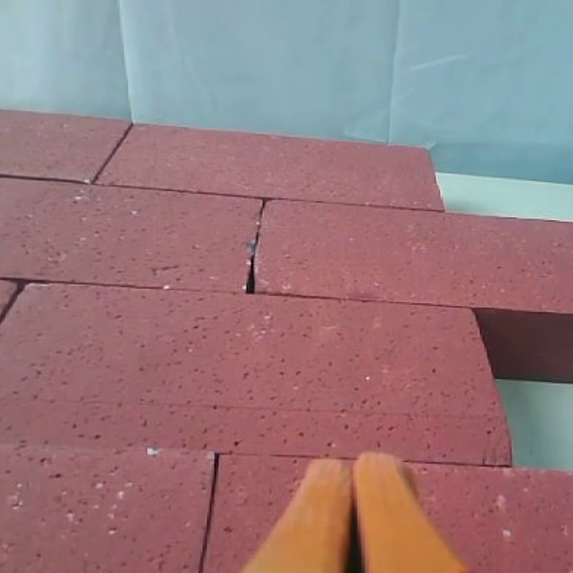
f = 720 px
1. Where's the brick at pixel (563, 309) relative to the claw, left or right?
right
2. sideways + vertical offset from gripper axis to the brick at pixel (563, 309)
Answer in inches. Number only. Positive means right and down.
[4.7, 2.6]
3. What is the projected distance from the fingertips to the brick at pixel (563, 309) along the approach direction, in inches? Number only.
11.0
